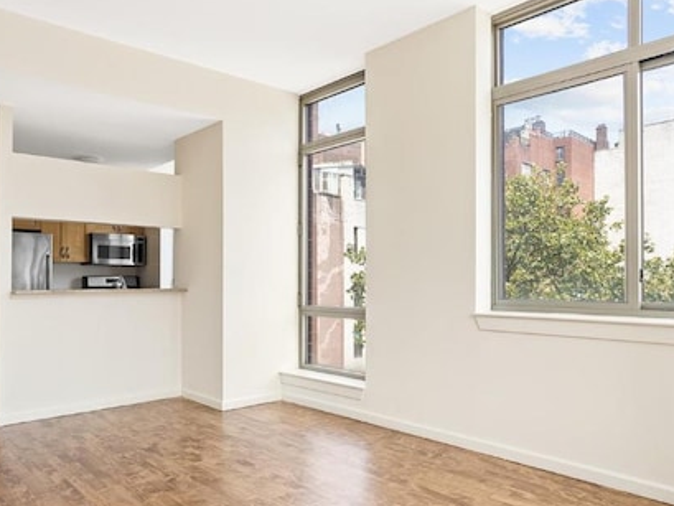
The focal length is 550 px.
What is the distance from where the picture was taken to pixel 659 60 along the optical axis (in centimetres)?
328

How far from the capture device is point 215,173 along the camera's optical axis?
4.79 meters

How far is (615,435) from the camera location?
3085 mm

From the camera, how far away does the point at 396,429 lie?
403 centimetres

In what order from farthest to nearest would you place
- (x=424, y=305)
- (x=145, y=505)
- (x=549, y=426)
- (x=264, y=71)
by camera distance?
(x=264, y=71), (x=424, y=305), (x=549, y=426), (x=145, y=505)

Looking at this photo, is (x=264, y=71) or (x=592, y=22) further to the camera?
(x=264, y=71)

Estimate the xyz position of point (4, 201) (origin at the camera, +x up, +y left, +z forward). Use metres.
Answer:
(0.40, 2.56, 3.98)

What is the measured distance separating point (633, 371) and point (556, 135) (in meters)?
1.49

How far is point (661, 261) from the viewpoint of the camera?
126 inches

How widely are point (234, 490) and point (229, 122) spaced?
10.2 ft

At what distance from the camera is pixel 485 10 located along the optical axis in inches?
152

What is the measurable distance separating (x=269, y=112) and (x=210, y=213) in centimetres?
108

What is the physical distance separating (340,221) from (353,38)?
153cm

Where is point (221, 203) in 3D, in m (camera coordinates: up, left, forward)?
(0.42, 1.01, 4.71)

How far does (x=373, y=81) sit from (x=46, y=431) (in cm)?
359

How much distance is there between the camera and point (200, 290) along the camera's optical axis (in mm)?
4904

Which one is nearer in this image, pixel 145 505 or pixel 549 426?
pixel 145 505

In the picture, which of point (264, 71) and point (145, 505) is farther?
point (264, 71)

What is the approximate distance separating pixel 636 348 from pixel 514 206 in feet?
3.86

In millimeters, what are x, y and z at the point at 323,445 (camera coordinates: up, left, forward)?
(-1291, 94, 3622)

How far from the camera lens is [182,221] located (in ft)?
16.8

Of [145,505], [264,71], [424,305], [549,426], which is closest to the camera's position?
[145,505]

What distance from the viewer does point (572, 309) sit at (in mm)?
3465
